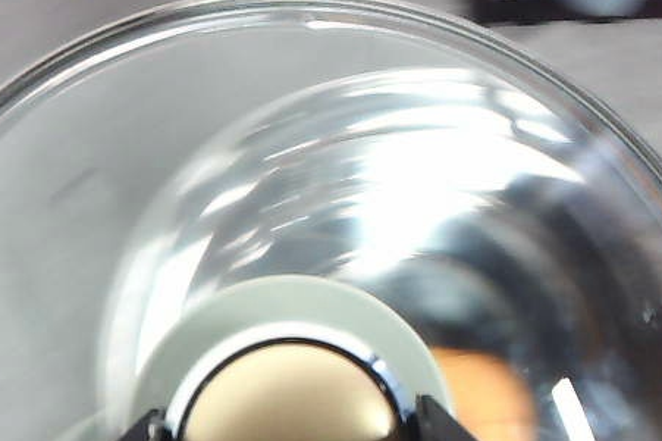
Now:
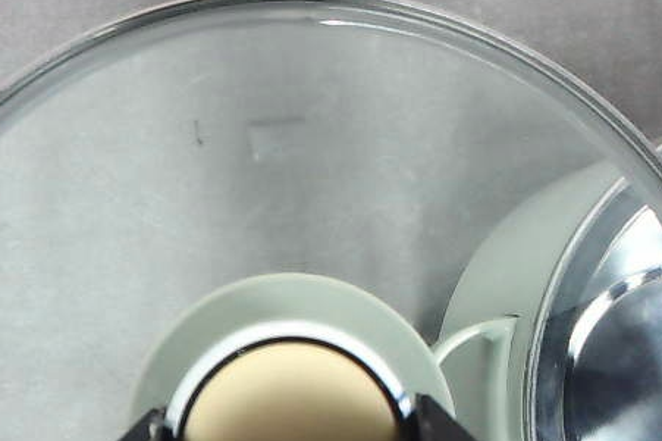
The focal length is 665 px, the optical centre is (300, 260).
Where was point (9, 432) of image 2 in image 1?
out of view
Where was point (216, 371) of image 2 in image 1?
moved
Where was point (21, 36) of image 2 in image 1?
out of view
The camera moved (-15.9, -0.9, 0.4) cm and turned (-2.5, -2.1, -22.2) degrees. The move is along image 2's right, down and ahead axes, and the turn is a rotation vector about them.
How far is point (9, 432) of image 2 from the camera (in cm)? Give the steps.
In image 1: out of view, so can't triangulate
Depth ≈ 36.0 cm
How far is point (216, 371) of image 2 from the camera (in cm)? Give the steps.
In image 1: it moved, so can't triangulate
Depth ≈ 9.8 cm
